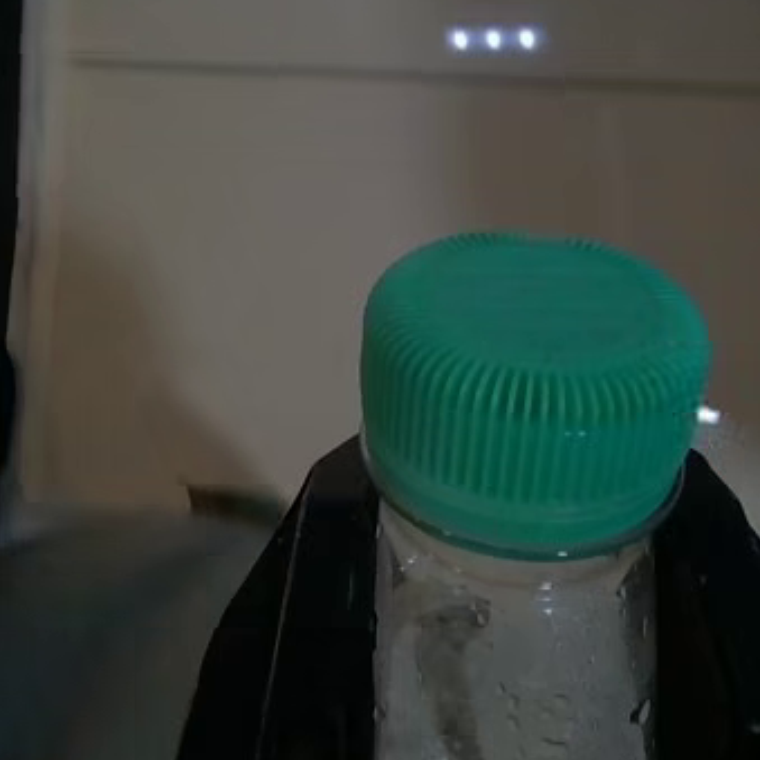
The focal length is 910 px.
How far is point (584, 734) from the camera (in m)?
0.080
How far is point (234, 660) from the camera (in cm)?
7.0
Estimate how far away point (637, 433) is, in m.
0.067
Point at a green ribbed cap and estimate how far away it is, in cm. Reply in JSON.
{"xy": [539, 366], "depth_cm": 6.6}
